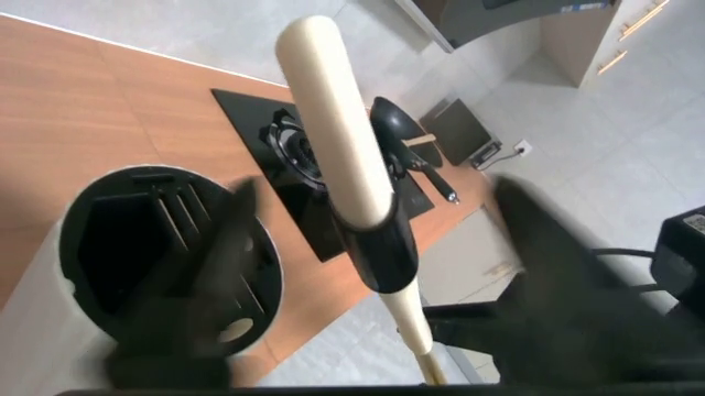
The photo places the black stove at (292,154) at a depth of 0.71m.
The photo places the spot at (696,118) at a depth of 1.49m.
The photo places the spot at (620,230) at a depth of 1.64m.
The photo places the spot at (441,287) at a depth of 2.06m.
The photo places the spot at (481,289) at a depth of 1.94m.
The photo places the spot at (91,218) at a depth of 0.19m.
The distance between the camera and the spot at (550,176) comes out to 1.76m.
